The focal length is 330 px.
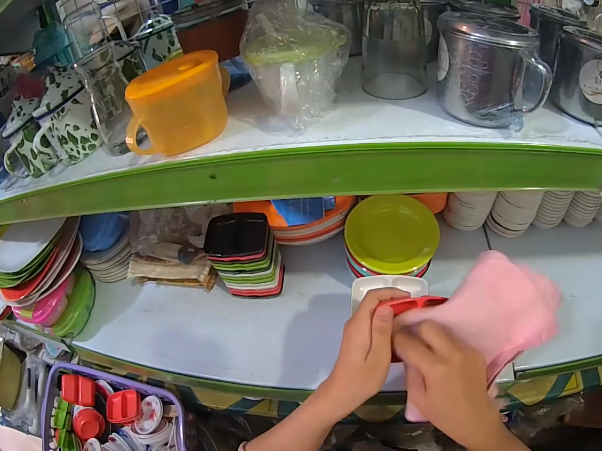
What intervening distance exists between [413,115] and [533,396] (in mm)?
589

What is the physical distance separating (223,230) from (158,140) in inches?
9.98

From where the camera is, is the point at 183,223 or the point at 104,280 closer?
the point at 183,223

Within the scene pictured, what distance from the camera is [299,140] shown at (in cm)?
25.4

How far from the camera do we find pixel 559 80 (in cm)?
22.5

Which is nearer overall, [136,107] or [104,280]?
[136,107]

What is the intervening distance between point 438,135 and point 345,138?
0.239 ft

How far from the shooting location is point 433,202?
1.834 ft

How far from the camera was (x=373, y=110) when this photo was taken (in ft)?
0.883

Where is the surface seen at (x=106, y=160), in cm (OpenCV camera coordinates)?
(-22.4, -7.3, 32.2)

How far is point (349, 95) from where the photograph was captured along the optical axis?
0.295 meters

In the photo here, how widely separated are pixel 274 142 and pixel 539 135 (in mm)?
224

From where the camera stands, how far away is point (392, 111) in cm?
26.4

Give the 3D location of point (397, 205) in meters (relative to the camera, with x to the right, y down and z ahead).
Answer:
(0.145, -0.030, 0.484)

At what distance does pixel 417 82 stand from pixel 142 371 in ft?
2.661

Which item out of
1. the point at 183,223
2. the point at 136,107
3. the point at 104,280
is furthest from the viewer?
the point at 104,280

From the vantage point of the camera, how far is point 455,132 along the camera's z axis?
22.9cm

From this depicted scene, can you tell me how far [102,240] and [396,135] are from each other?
0.597 meters

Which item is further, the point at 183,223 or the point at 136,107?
the point at 183,223

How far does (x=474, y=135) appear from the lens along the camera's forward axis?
0.224m

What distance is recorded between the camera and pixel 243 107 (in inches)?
12.36

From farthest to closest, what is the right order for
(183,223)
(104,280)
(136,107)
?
1. (104,280)
2. (183,223)
3. (136,107)

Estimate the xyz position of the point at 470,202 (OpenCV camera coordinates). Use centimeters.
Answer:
(29.3, -4.0, 51.5)
